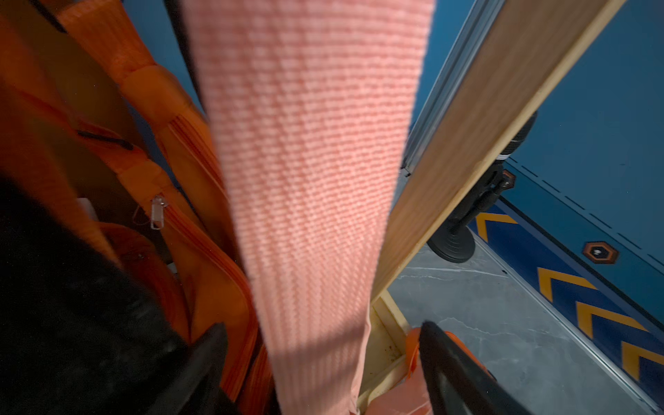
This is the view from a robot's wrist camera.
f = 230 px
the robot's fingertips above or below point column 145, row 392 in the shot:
above
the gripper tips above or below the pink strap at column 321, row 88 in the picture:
below
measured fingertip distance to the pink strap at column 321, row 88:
8.7 cm
